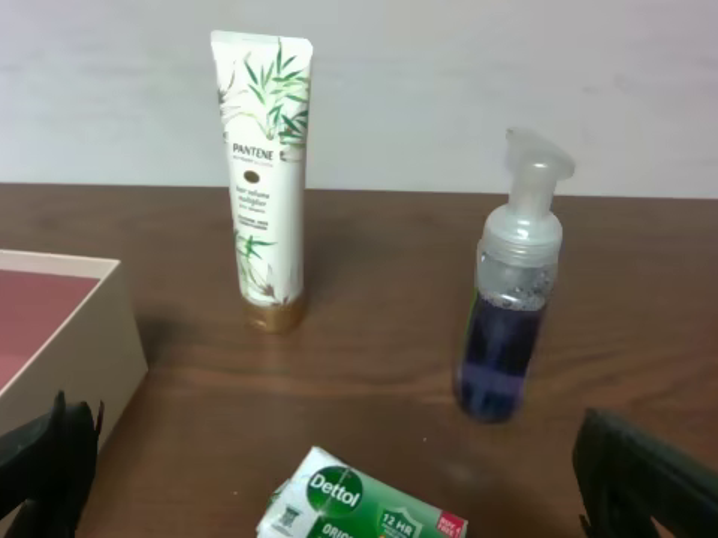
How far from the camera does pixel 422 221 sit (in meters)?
0.544

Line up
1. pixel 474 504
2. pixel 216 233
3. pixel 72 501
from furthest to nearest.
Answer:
pixel 216 233 → pixel 474 504 → pixel 72 501

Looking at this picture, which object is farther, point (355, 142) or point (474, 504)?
point (355, 142)

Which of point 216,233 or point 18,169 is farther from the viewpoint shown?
point 18,169

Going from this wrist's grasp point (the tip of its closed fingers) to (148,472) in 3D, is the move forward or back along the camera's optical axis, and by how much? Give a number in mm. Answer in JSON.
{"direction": "forward", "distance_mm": 171}

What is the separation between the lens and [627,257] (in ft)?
1.632

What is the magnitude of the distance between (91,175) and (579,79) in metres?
0.591

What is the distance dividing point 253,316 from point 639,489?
1.056 ft

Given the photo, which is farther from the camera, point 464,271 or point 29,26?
point 29,26

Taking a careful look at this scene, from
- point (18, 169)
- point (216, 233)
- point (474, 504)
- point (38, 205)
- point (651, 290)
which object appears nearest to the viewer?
point (474, 504)

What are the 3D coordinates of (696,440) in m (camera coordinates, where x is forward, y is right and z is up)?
(0.309, 0.208, -0.106)

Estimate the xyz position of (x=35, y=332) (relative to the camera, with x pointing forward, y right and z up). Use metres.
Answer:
(0.316, -0.220, -0.043)

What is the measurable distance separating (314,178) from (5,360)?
384 mm

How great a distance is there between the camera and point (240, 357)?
348 mm

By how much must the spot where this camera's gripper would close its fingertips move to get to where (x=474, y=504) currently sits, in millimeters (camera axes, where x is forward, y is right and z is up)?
(169, 67, -92)

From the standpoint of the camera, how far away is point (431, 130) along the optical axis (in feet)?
1.886

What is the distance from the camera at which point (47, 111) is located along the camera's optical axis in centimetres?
55.2

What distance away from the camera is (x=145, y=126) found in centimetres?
56.4

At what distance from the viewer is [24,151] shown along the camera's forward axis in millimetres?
579

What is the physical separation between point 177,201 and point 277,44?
33.5cm

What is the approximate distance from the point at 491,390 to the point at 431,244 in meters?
0.227

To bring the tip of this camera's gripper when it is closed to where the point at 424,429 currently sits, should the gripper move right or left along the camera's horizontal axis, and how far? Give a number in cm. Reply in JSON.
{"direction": "right", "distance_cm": 4.5}

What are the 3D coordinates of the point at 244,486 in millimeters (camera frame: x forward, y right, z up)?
(263, -63, -119)

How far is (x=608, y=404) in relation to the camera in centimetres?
33.1

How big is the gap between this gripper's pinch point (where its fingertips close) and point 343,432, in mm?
214

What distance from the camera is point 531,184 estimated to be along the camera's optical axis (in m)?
0.245

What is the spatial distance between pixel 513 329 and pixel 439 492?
9.8cm
